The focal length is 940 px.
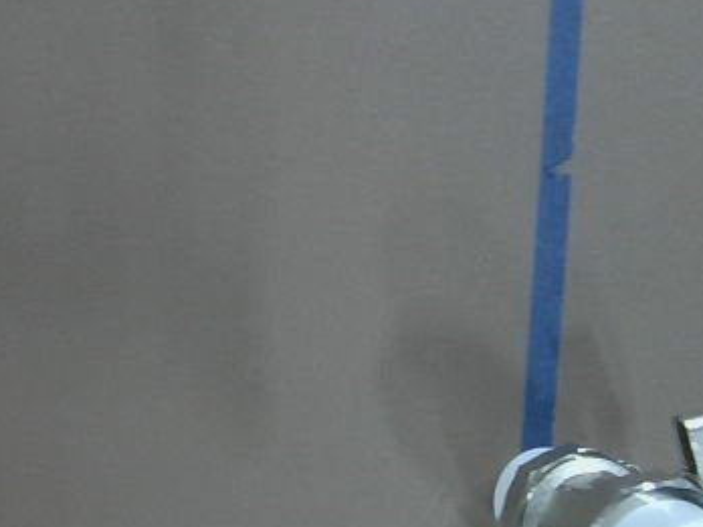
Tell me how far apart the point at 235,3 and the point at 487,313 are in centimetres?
11.7

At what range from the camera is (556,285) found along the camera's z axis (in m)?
0.287

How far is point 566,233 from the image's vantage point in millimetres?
288

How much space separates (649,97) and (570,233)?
0.048 metres

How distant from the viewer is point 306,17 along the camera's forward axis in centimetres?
27.9

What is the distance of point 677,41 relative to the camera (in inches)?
11.59

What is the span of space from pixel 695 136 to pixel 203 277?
15.7cm

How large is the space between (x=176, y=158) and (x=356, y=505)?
115 millimetres

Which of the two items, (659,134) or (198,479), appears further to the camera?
(659,134)

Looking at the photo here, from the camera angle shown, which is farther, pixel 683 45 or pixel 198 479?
pixel 683 45

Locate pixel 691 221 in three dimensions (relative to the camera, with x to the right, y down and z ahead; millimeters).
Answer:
(105, -13, 293)

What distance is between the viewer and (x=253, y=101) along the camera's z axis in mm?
276

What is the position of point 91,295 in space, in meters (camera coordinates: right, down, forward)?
(-0.074, 0.009, 0.268)

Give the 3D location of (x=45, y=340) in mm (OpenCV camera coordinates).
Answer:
(-87, 22, 266)

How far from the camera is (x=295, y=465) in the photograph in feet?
0.900

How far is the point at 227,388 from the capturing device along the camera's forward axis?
27.2cm

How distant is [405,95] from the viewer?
11.10 inches

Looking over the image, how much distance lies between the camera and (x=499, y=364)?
0.284 meters

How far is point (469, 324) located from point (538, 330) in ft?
0.071

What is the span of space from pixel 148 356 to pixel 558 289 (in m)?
0.125
